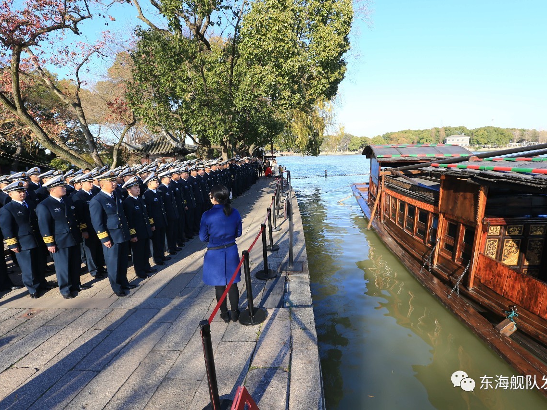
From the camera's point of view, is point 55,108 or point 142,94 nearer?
point 142,94

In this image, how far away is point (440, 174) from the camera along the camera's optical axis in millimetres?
5958

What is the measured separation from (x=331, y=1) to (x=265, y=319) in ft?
55.2

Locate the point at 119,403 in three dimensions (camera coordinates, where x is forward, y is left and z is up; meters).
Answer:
(2.98, 1.56, -2.03)

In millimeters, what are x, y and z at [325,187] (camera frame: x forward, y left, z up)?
(30040, -5511, 1878)

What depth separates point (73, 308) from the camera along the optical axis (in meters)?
4.94

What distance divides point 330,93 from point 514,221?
15401 mm

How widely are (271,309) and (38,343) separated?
3221 mm

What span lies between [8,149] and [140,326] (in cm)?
2251

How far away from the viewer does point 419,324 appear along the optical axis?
19.3 feet

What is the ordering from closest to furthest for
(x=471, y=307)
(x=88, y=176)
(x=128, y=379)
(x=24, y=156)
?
(x=128, y=379) → (x=471, y=307) → (x=88, y=176) → (x=24, y=156)

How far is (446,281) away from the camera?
622 cm

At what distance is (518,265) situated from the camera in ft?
18.0

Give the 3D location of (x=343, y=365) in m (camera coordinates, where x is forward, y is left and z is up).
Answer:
(4.81, -1.18, -2.71)

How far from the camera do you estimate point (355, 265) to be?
360 inches

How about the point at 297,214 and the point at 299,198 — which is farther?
the point at 299,198

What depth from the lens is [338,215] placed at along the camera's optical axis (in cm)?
1644

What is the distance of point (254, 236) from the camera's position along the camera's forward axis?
9.12 metres

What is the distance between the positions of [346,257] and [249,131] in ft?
35.8

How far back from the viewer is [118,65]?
22104 mm

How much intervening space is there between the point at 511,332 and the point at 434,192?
12.3 feet

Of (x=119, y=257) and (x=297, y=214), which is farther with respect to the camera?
(x=297, y=214)

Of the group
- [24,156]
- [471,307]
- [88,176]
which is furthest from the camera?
[24,156]
